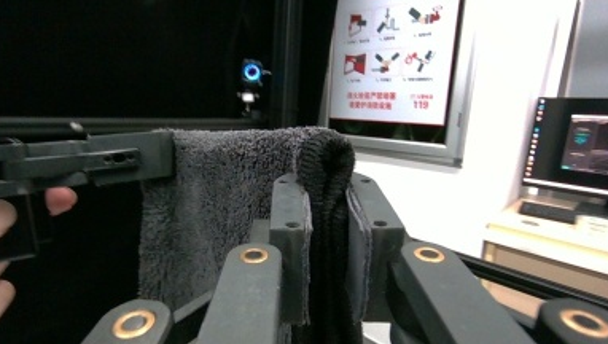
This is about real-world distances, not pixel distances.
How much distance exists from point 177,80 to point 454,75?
92.6 centimetres

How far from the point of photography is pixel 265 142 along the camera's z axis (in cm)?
14.0

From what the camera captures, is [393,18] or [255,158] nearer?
[255,158]

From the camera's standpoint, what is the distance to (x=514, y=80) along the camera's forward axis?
1.232 m

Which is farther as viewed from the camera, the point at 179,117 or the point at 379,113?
the point at 379,113

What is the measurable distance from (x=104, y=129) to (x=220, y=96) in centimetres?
44.8

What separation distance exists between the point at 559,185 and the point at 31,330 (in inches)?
75.22

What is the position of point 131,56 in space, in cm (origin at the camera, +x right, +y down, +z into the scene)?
(-51.9, -34.7, 102.3)

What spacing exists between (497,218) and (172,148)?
1.267 m

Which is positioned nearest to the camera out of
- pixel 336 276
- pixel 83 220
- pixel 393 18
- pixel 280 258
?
pixel 280 258

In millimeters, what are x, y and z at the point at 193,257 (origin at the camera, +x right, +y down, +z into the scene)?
(-58, 45, 180)

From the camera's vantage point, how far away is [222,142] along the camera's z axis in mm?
163

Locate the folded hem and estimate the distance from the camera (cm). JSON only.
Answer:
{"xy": [325, 226], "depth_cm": 9.5}

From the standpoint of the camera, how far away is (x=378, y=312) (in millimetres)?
83

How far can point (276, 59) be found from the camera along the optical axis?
1320 mm

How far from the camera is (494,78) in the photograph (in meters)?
1.146

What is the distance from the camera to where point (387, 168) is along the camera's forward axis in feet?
4.521

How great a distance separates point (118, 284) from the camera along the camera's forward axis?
46.62 inches
